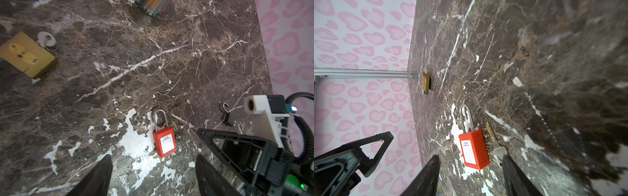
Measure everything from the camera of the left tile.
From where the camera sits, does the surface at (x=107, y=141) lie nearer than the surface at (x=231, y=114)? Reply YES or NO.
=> YES
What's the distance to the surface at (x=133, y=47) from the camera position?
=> ~0.223 m
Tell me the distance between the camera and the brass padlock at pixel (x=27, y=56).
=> ~0.144 m
